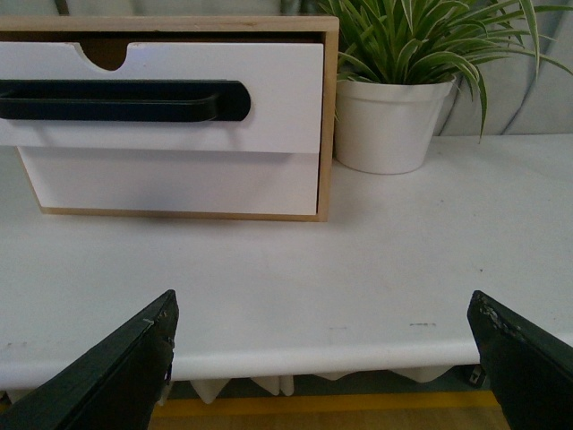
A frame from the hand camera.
(1) Which of the spot at pixel (548,346) or the spot at pixel (366,293) is the shorter distance from the camera?
Solution: the spot at pixel (548,346)
(2) Find the depth of the spot at pixel (302,343).
Solution: 10.6 inches
(3) Say which is nearer to the lens: the spot at pixel (379,263) or the spot at pixel (56,187).
Solution: the spot at pixel (379,263)
(4) What distance separates the spot at pixel (302,343) from the spot at pixel (423,323)?
Solution: 3.9 inches
(5) I want to know how far the spot at pixel (2,292) is from the camera.
Solution: 12.4 inches
